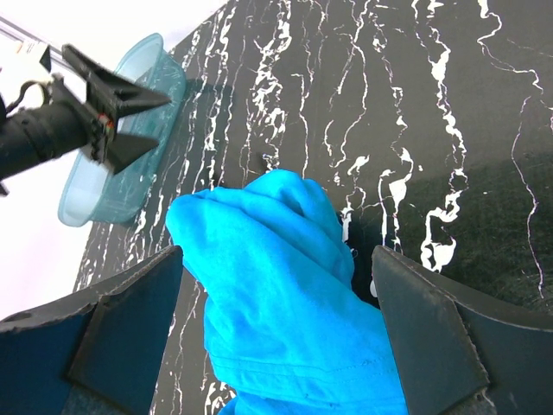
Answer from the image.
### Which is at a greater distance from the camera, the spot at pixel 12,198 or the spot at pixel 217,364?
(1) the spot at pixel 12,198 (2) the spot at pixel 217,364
1

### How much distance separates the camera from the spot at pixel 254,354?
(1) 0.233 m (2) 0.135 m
1

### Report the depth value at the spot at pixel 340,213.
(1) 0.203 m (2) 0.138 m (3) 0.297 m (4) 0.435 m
3

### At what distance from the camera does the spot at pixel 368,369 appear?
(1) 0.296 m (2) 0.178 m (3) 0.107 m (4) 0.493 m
2

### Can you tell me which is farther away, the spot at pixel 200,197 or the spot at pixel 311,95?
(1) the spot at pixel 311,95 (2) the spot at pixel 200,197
1

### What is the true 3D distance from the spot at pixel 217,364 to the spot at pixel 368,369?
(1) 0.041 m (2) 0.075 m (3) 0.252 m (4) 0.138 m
4

